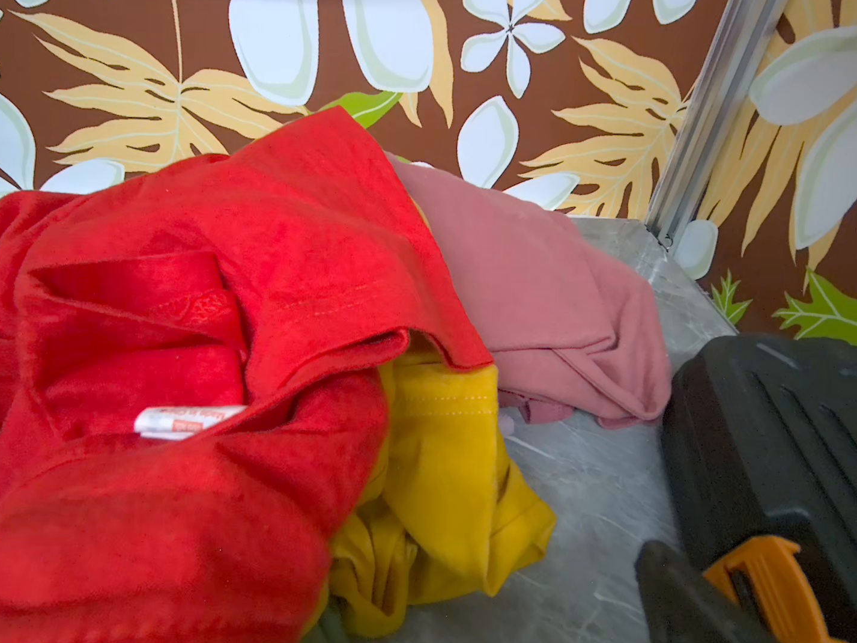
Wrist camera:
offset from gripper axis to the red cloth at (32,352) - Left 11.8 centimetres / up 2.9 centimetres.
the black case at (840,447) lateral side relative to the gripper - Right.
the red cloth at (32,352) z-depth - 12.0 centimetres.
the black case at (840,447) forward distance from tips along the gripper's axis - 6.1 centimetres.
